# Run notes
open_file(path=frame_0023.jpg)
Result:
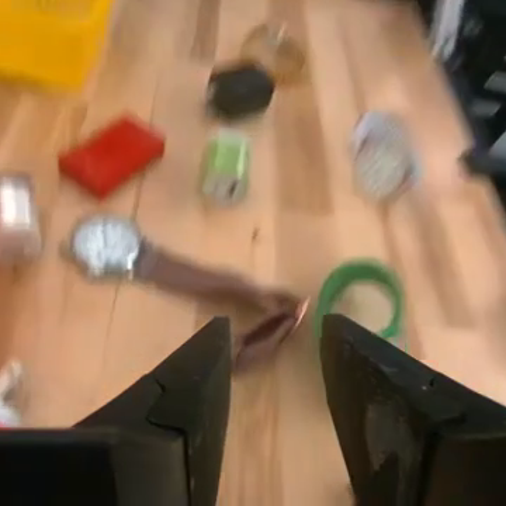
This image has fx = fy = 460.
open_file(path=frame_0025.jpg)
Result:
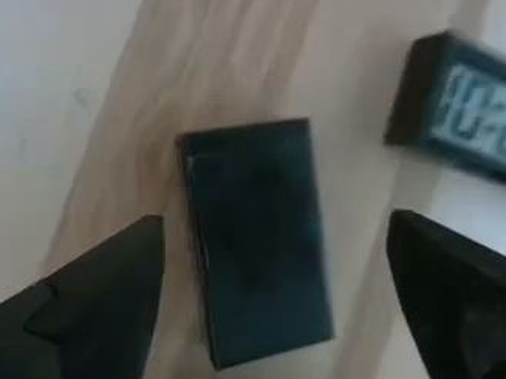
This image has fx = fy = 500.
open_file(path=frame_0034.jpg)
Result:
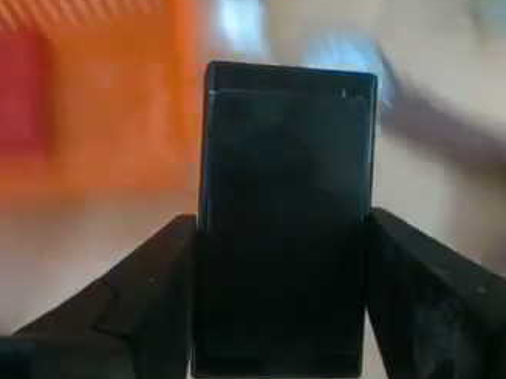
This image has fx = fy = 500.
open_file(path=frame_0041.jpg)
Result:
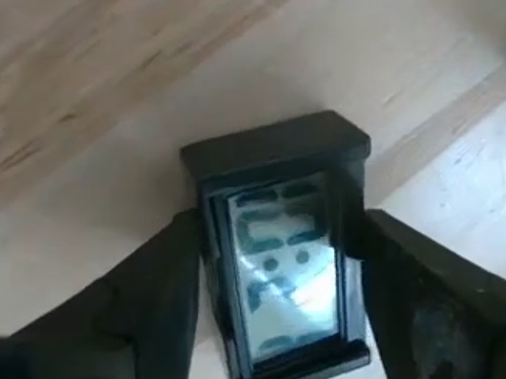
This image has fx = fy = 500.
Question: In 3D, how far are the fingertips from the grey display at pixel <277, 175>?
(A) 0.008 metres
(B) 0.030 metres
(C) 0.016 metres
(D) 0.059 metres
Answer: B

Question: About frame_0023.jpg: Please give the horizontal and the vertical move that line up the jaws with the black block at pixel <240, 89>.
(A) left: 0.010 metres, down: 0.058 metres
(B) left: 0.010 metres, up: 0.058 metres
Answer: B

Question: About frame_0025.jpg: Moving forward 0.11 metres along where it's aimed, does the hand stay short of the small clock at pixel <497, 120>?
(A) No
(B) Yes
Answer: A

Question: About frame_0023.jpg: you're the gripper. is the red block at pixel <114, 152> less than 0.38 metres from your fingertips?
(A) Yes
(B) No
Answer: A

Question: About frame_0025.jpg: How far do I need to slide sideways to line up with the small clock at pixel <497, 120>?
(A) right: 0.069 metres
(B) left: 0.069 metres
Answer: A

